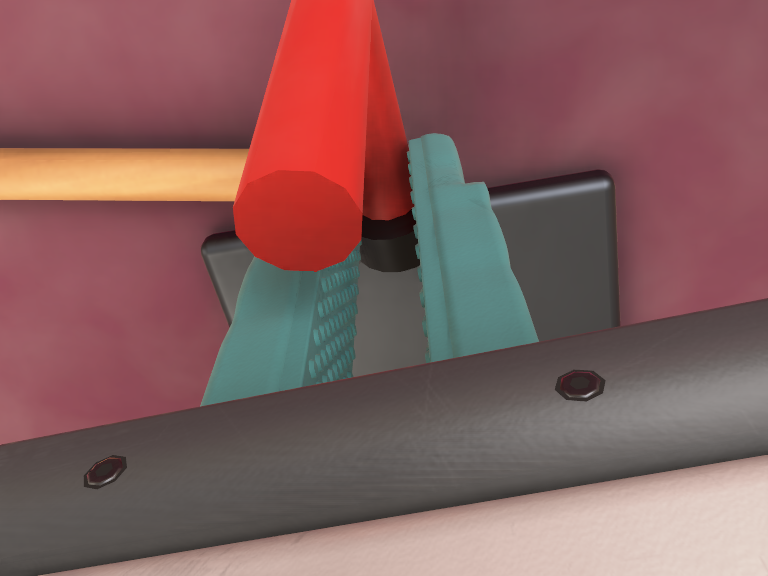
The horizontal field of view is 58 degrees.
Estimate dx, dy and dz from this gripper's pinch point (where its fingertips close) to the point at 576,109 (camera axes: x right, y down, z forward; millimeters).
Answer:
(56, -26, 17)

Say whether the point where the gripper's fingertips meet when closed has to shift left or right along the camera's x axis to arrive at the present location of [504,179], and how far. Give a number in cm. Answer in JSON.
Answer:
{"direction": "right", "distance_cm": 3.7}

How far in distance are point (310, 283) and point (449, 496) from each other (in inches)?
2.66

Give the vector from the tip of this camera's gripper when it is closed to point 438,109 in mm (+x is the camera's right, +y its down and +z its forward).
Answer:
(16, -26, 19)

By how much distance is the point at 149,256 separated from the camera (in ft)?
0.769

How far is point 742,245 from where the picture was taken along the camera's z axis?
221 millimetres

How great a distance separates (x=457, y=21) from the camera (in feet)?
0.624

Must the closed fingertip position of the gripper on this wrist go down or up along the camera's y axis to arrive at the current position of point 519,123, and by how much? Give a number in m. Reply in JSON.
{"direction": "up", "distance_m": 0.022}

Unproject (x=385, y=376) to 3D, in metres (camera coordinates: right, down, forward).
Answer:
(0.000, 0.010, 0.077)

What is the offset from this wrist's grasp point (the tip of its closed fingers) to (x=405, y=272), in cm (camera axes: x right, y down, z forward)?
(0.7, 2.1, 3.6)

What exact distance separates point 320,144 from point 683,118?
0.145 m

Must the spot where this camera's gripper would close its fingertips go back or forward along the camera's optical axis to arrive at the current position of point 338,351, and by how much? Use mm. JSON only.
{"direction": "back", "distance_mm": 59}

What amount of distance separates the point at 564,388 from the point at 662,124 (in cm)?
15.9

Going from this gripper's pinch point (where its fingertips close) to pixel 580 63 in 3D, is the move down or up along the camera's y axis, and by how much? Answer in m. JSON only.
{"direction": "up", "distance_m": 0.037}

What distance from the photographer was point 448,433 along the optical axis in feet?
0.220

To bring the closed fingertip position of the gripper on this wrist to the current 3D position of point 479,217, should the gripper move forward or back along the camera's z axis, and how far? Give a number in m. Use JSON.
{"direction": "back", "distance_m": 0.055}

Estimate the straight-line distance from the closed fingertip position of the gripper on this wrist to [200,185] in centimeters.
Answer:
5.7

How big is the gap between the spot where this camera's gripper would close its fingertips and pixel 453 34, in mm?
49

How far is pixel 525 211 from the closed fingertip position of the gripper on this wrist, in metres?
0.048

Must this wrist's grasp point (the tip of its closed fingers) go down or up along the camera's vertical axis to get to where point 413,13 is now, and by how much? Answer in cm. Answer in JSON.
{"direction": "up", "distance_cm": 4.9}
